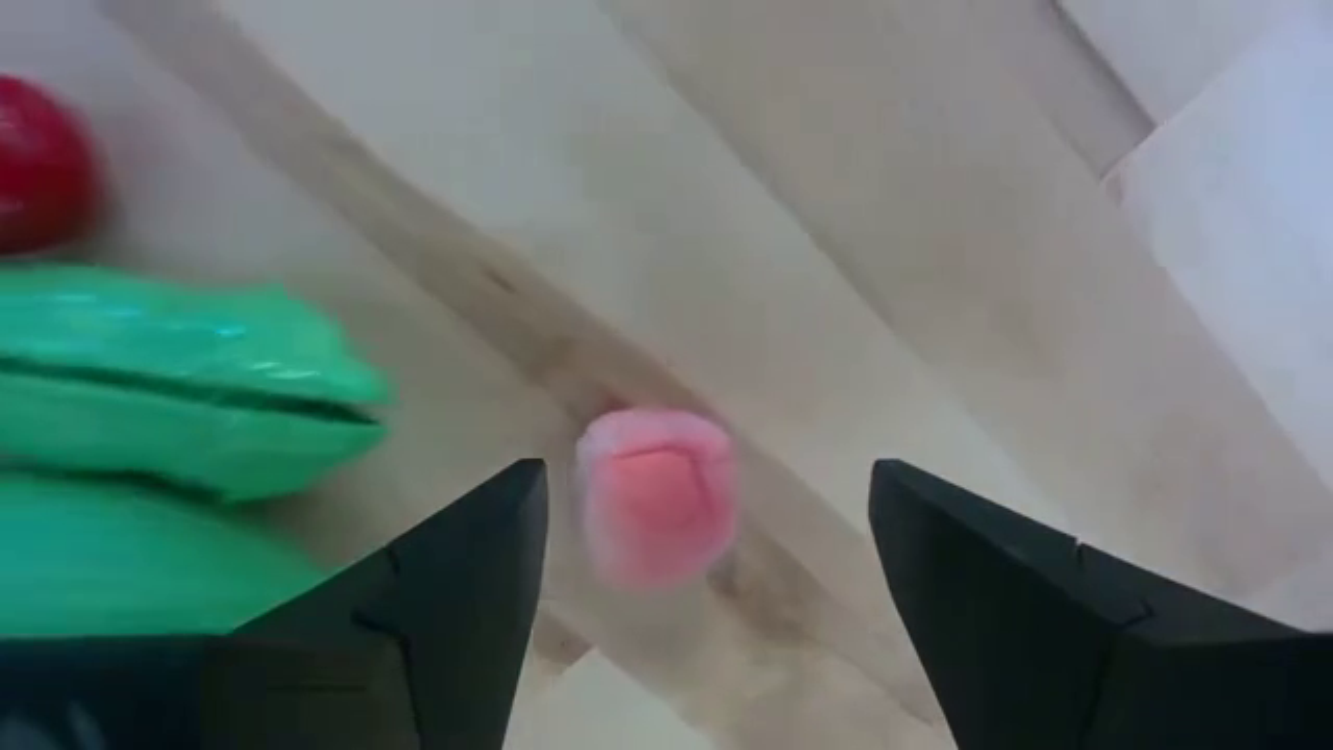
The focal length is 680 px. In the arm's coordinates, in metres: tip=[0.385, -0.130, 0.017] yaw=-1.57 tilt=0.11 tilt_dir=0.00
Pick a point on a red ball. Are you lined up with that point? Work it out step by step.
Red ball: at (48, 159)
Going straight down, the gripper lands at: (723, 453)
Gap right in the picture ~ -0.107 m
Gap up in the picture ~ 0.051 m
Picture right, in the arm's axes = (cos(yaw), sin(yaw)) = (cos(-1.57), sin(-1.57)) = (0.001, -1.000)
Picture up, in the arm's axes = (-sin(yaw), cos(yaw)) = (1.000, 0.001)
Move = gap right * picture right + gap up * picture up = -0.107 * (0.001, -1.000) + 0.051 * (1.000, 0.001) = (0.051, 0.107) m
Goal = tip + move = (0.385, -0.130) + (0.051, 0.107) = (0.436, -0.023) m
Length of the move = sqrt(0.051**2 + 0.107**2) = 0.119 m
Lined up (within 0.02 m)? 0.119 >= 0.02, so no
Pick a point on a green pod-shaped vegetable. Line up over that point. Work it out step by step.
Green pod-shaped vegetable: at (196, 386)
Going straight down, the gripper lands at: (723, 453)
Gap right in the picture ~ -0.085 m
Gap up in the picture ~ 0.016 m
Picture right, in the arm's axes = (cos(yaw), sin(yaw)) = (cos(-1.57), sin(-1.57)) = (0.001, -1.000)
Picture up, in the arm's axes = (-sin(yaw), cos(yaw)) = (1.000, 0.001)
Move = gap right * picture right + gap up * picture up = -0.085 * (0.001, -1.000) + 0.016 * (1.000, 0.001) = (0.016, 0.085) m
Goal = tip + move = (0.385, -0.130) + (0.016, 0.085) = (0.401, -0.045) m
Length of the move = sqrt(0.016**2 + 0.085**2) = 0.086 m
Already lined up (within 0.02 m)? 0.086 >= 0.02, so no
